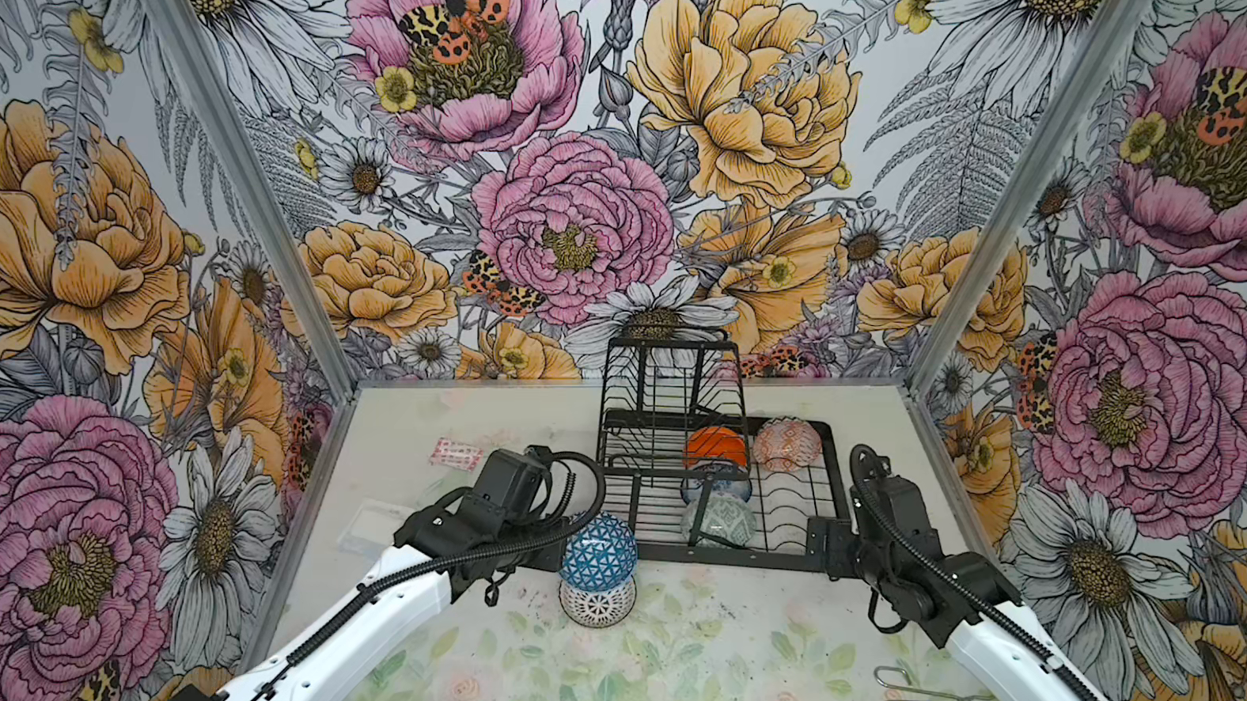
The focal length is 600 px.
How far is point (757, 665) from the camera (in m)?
0.876
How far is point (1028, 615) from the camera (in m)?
0.510
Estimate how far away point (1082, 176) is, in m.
0.853
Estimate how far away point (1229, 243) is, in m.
0.654
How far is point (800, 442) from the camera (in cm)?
108.8
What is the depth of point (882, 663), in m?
0.877
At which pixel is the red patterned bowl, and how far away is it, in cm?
(785, 441), 109.8 cm
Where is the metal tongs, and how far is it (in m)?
(877, 669), 0.868 m
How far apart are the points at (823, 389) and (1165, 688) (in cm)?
70.2
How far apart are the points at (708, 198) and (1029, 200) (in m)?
0.500
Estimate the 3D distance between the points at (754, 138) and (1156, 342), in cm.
59.1
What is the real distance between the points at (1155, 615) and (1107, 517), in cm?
13.2
